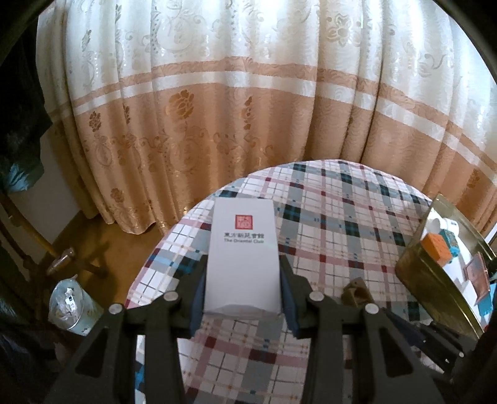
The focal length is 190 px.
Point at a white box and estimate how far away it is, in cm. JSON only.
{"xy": [242, 282], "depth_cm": 9.4}
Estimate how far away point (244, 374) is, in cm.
10.3
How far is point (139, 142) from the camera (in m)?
0.493
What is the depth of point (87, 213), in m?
0.884
